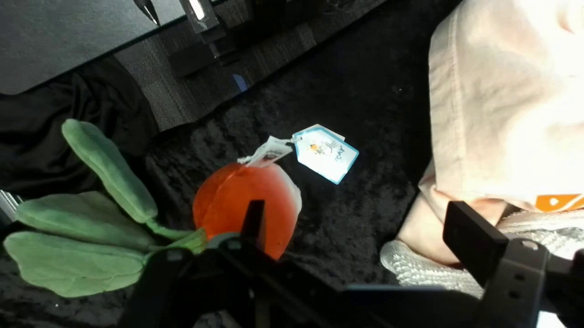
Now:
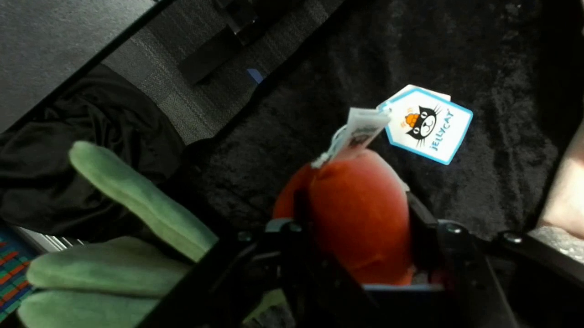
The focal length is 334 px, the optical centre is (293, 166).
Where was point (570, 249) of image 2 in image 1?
[402, 256]
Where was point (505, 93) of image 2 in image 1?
[384, 144]
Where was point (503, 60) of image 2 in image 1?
[385, 122]
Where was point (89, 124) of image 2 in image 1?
[70, 92]
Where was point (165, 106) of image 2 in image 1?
[148, 91]
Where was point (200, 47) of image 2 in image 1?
[194, 45]
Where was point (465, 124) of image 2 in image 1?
[352, 159]
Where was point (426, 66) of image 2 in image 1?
[333, 115]
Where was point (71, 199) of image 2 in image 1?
[36, 160]
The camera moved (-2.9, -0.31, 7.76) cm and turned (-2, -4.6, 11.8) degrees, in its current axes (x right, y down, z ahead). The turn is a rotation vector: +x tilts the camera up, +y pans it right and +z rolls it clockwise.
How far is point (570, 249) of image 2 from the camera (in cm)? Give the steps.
Same point in image 1: (402, 256)
Lens distortion: small
With the camera's turn undone = (402, 256) rotated by (2, 4.6, -11.8) degrees = (447, 219)
Parallax in x = 447 - 570 = -123 px
Pixels from centre = 447 - 293 = 154 px
Depth = (focal length · move right - pixels from centre · move ahead) / parallax = (334 · (-2.9) - 154 · 7.76) / (-123) = (-968.6 - 1195.04) / (-123) = -2163.64 / (-123) = 17.6 cm
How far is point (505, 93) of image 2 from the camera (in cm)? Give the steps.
Same point in image 1: (384, 144)
Lens distortion: small
With the camera's turn undone = (384, 144) rotated by (2, 4.6, -11.8) degrees = (406, 110)
Parallax in x = 406 - 505 = -99 px
Pixels from centre = 406 - 293 = 113 px
Depth = (focal length · move right - pixels from centre · move ahead) / parallax = (334 · (-2.9) - 113 · 7.76) / (-99) = (-968.6 - 876.88) / (-99) = -1845.48 / (-99) = 18.6 cm
